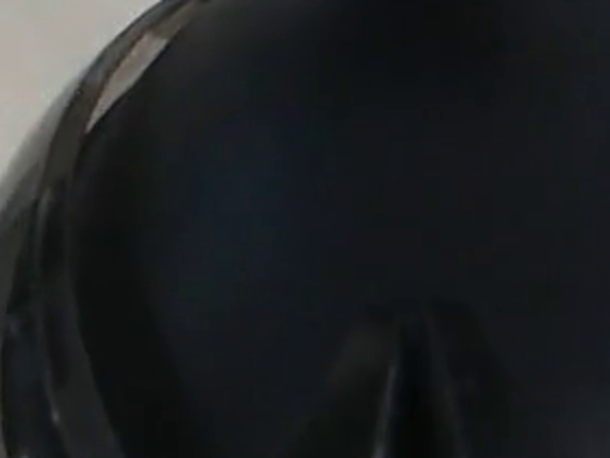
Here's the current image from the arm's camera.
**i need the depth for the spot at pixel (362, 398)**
9.6cm

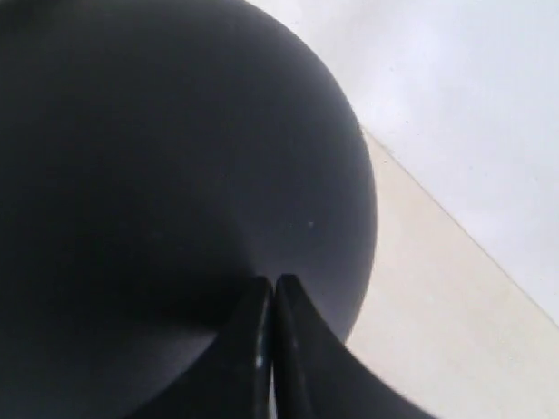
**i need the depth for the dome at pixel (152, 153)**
10.7cm

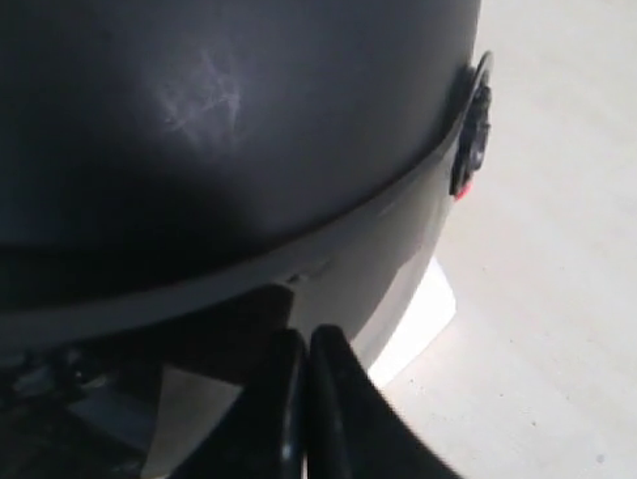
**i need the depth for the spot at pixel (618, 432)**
38.7cm

